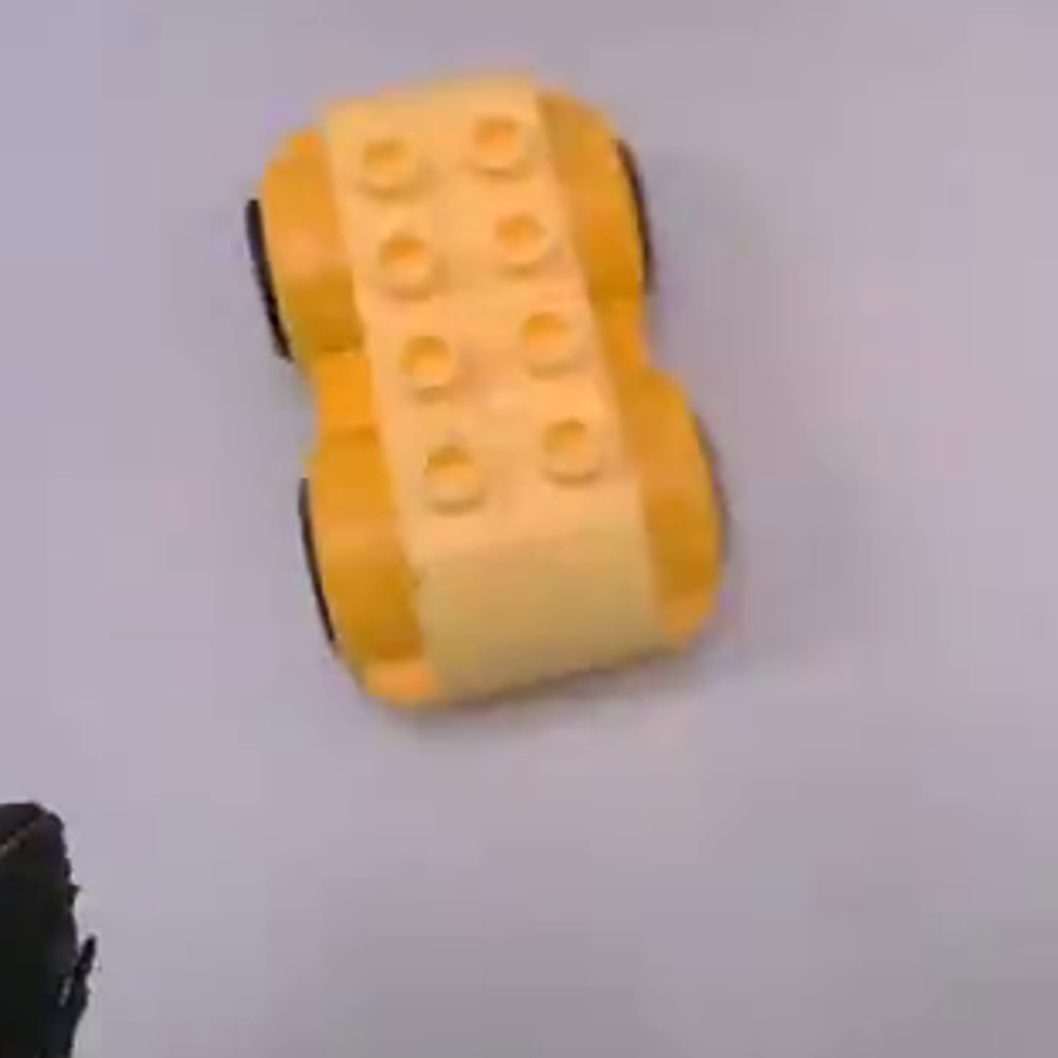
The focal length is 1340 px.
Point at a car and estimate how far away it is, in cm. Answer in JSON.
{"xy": [479, 354], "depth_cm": 18.2}
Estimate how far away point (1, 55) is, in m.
0.238
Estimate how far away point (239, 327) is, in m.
0.222
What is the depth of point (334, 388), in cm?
19.1
